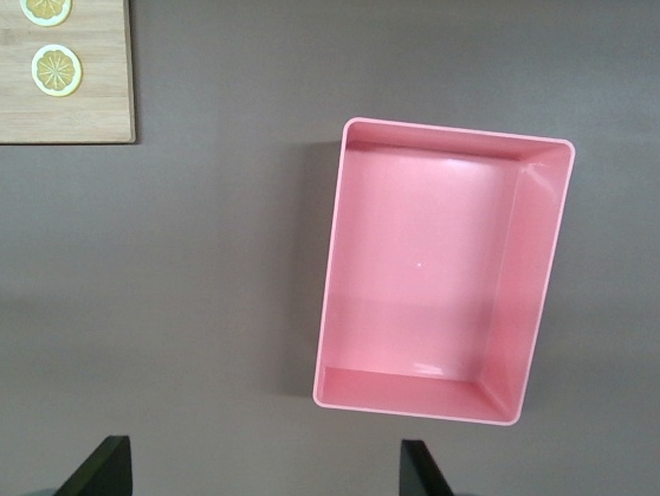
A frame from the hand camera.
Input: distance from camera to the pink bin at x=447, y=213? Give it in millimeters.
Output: 582mm, roughly.
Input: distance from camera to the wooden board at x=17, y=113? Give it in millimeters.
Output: 561mm, roughly.
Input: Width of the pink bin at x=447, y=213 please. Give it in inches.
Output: 10.0in, roughly.
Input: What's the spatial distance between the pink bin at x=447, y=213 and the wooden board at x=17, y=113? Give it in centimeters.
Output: Straight line: 55.2cm.
